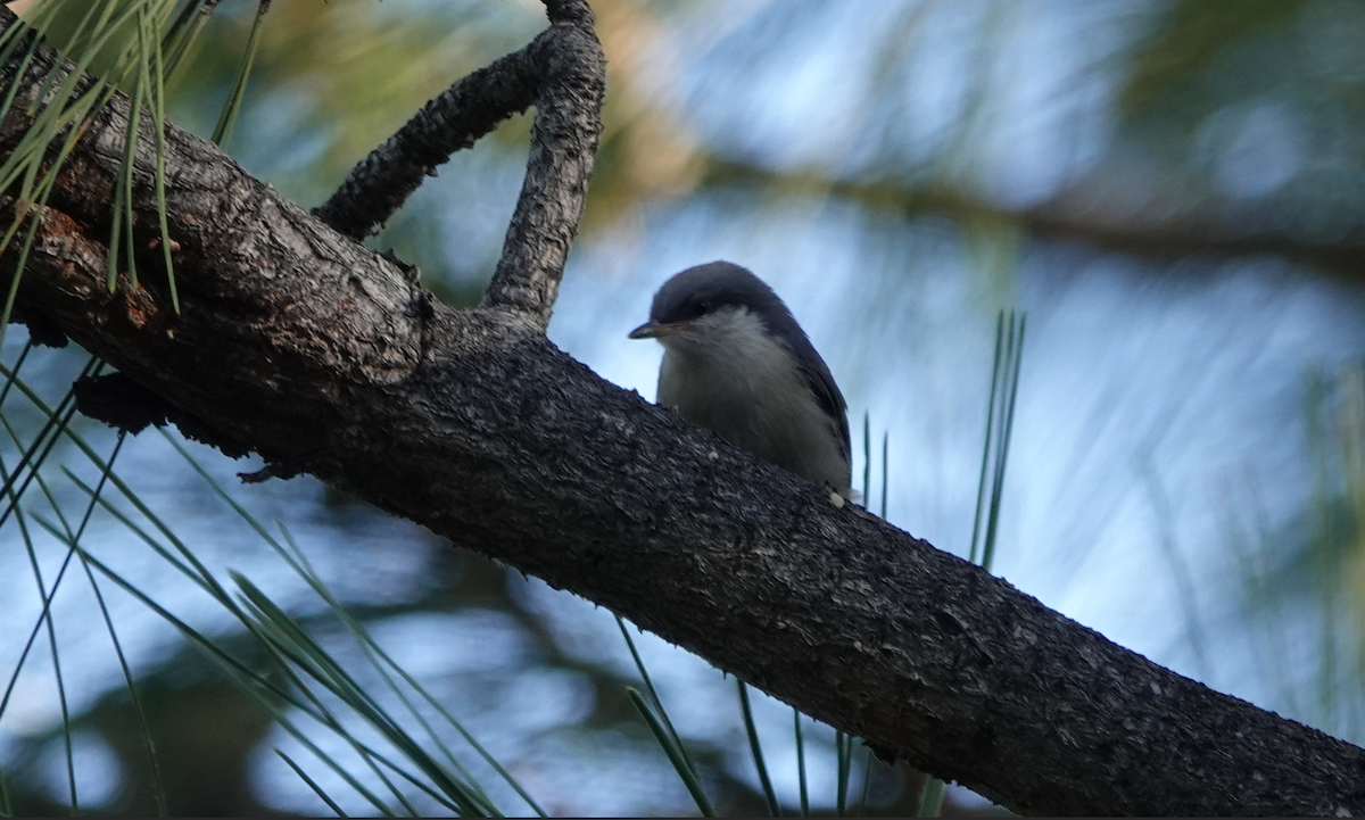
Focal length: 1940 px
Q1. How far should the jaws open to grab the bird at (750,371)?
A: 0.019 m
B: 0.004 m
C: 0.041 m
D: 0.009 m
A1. C

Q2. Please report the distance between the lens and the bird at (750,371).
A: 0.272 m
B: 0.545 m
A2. B

